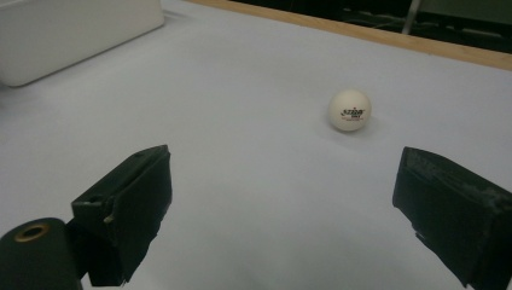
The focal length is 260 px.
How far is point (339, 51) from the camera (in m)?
0.38
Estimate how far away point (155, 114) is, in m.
0.30
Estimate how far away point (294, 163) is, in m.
0.24
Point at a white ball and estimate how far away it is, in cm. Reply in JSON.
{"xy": [349, 109], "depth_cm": 23.7}
